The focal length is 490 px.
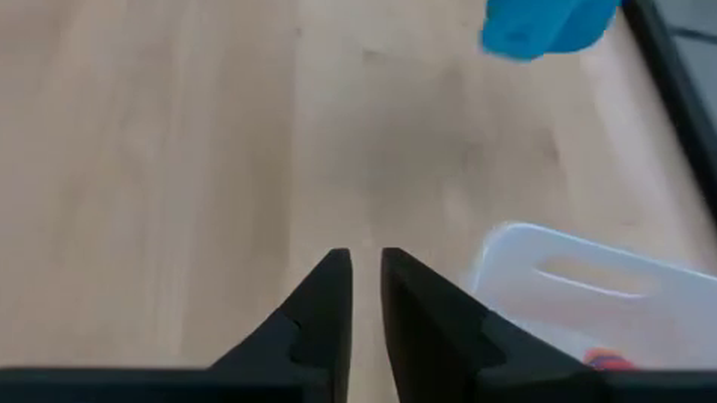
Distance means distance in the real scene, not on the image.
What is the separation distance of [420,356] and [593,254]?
0.157m

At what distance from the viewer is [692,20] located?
2.232 m

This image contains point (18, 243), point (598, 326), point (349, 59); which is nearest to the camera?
point (18, 243)

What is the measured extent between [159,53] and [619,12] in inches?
15.89

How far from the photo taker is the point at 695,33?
7.229ft

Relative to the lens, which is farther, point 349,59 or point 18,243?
point 349,59

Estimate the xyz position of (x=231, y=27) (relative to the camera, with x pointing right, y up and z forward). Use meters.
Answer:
(-0.083, 0.113, 0.308)

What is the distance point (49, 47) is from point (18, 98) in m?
0.039

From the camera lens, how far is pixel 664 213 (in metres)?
0.351

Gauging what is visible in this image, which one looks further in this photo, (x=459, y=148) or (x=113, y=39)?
(x=459, y=148)

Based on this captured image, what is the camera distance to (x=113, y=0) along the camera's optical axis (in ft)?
0.947

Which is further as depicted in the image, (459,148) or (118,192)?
(459,148)

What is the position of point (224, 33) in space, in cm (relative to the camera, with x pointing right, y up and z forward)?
(-8.7, 10.8, 30.3)

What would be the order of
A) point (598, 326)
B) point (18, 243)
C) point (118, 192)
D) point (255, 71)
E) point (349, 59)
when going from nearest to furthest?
1. point (18, 243)
2. point (118, 192)
3. point (598, 326)
4. point (255, 71)
5. point (349, 59)

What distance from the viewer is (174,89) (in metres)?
0.273

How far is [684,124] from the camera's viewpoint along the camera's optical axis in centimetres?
39.0

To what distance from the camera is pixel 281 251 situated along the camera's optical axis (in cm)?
25.0

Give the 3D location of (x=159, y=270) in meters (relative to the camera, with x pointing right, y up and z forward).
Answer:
(-0.095, -0.033, 0.226)

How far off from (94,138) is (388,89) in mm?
182

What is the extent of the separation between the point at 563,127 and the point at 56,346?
1.113 feet

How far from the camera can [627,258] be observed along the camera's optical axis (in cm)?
21.2

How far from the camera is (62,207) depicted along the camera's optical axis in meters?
0.224
